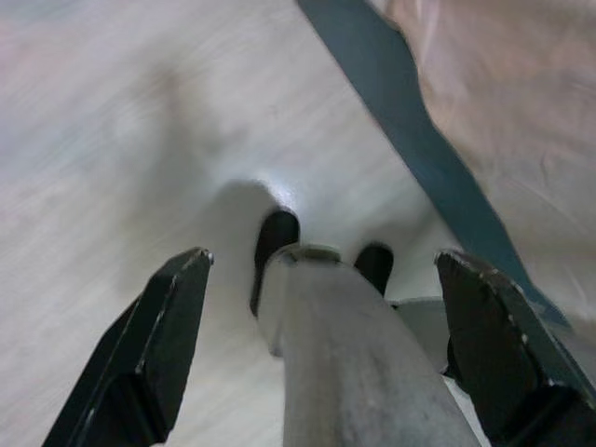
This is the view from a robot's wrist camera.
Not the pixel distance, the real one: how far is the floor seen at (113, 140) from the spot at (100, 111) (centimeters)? Around 4.4 centimetres, point to point.
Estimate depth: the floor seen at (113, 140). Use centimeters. Depth: 55.4 centimetres.
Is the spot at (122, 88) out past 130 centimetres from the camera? nope
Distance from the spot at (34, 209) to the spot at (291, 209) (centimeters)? Around 39.2 centimetres.
